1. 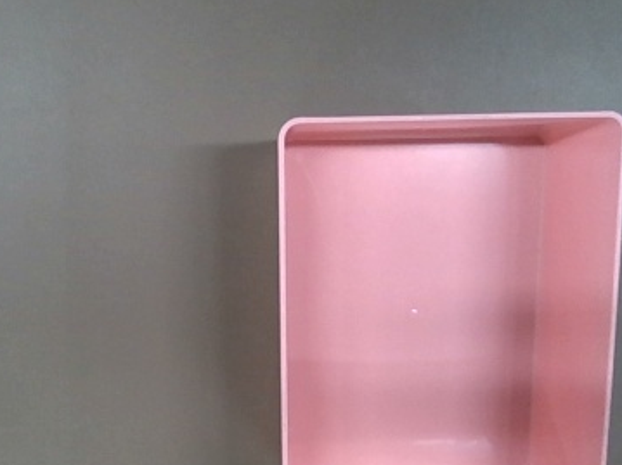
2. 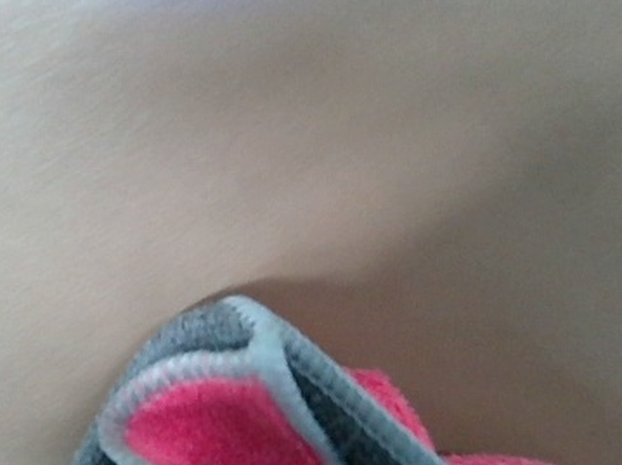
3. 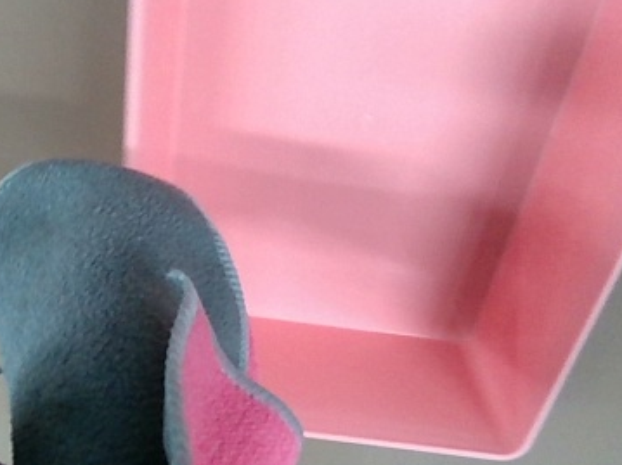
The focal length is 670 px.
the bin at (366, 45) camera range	386 millimeters.
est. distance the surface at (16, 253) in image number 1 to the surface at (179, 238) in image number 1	138 millimeters.
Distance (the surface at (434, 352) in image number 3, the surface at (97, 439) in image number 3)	344 millimeters.
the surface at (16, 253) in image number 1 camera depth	540 millimeters.
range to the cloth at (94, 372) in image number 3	168 millimeters.
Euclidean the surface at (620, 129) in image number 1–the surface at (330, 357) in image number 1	280 millimeters.
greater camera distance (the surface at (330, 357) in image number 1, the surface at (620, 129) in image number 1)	The surface at (330, 357) in image number 1.
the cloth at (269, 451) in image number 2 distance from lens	127 millimeters.
